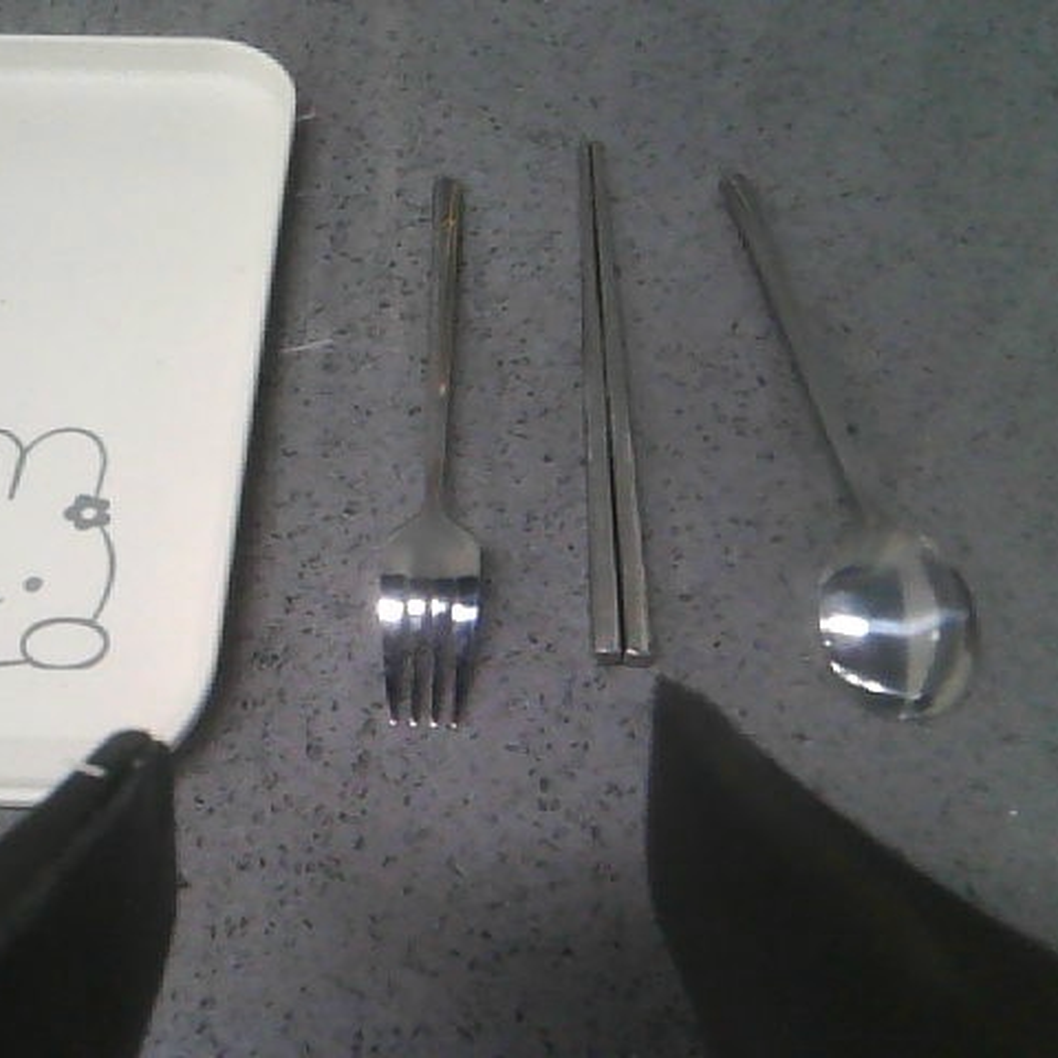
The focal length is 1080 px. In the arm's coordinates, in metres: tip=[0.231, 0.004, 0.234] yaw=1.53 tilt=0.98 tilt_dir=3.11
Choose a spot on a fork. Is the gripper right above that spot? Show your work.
Fork: pixel (430, 563)
Going straight down, the gripper lands at: (437, 1026)
Gap right in the image ≈ 0.002 m
Gap up in the image ≈ 0.102 m
Image right, in the arm's axes = (cos(yaw), sin(yaw)) = (cos(1.53), sin(1.53)) = (0.041, 0.999)
Image up, in the arm's axes = (-sin(yaw), cos(yaw)) = (-0.999, 0.041)
Move = gap right × image right + gap up × image up = 0.002 × (0.041, 0.999) + 0.102 × (-0.999, 0.041) = (-0.102, 0.006) m
Goal = tip + move = (0.231, 0.004) + (-0.102, 0.006) = (0.129, 0.010) m
Distance to move = √((-0.102)² + 0.006²) = 0.102 m
Lined up (within 0.02 m)? 0.102 ≥ 0.02, so no
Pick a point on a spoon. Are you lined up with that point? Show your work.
Spoon: pixel (895, 607)
Going straight down, the gripper lands at: (437, 1026)
Gap right in the image ≈ 0.113 m
Gap up in the image ≈ 0.090 m
Image right, in the arm's axes = (cos(yaw), sin(yaw)) = (cos(1.53), sin(1.53)) = (0.041, 0.999)
Image up, in the arm's axes = (-sin(yaw), cos(yaw)) = (-0.999, 0.041)
Move = gap right × image right + gap up × image up = 0.113 × (0.041, 0.999) + 0.090 × (-0.999, 0.041) = (-0.085, 0.117) m
Goal = tip + move = (0.231, 0.004) + (-0.085, 0.117) = (0.146, 0.121) m
Distance to move = √((-0.085)² + 0.117²) = 0.145 m
Lined up (within 0.02 m)? 0.145 ≥ 0.02, so no
